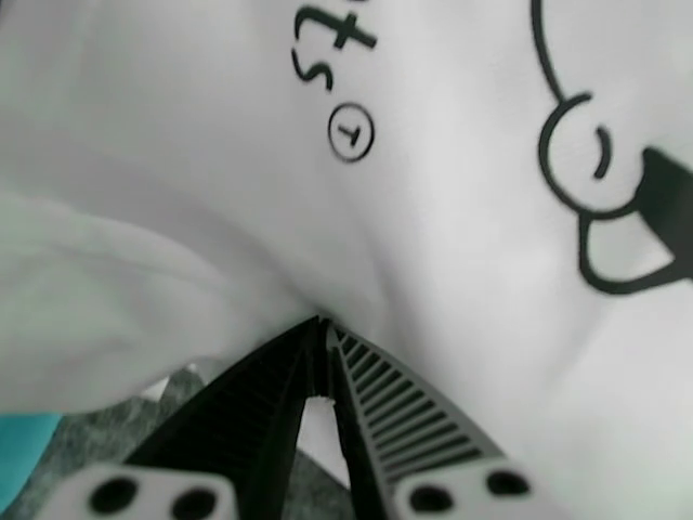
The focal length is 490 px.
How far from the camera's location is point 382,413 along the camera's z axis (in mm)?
109

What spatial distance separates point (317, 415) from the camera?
0.496 ft

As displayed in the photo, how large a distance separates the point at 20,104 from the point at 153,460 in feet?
0.32

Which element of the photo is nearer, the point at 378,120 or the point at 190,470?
the point at 190,470

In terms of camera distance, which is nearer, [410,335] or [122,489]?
[122,489]

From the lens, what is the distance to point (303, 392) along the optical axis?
13.4 centimetres

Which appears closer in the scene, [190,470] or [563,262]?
[190,470]

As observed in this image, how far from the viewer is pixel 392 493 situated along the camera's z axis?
0.286 ft

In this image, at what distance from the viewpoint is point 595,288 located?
14.0 centimetres

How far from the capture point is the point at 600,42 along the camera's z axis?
0.389 ft

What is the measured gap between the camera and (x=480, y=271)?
14.1 centimetres

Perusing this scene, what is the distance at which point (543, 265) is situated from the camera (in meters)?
0.14

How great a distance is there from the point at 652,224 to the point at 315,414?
0.356 ft

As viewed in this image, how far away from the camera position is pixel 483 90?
12.5cm

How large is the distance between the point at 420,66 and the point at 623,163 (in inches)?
2.29

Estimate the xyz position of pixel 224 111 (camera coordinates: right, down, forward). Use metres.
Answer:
(-0.030, -0.038, 0.131)

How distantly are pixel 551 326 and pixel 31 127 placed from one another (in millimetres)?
153

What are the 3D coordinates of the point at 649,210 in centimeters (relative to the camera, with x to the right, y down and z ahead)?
(8.2, -1.2, 13.0)

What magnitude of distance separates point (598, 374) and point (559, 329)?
1.8 cm

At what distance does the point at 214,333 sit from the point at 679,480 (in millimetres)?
145

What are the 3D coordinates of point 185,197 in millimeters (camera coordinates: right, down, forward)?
(-43, -16, 141)
